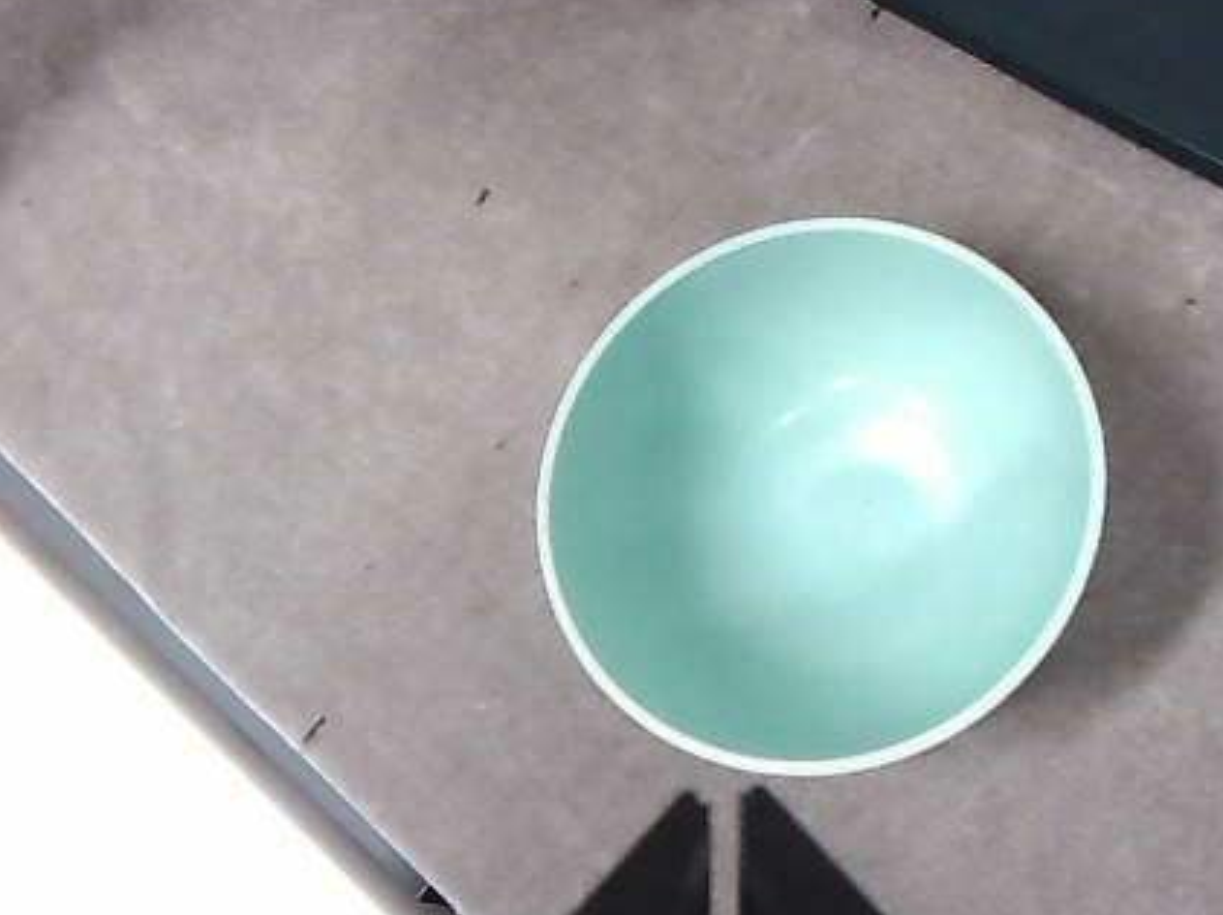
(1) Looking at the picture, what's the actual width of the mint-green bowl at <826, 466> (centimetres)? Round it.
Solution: Approximately 12 centimeters.
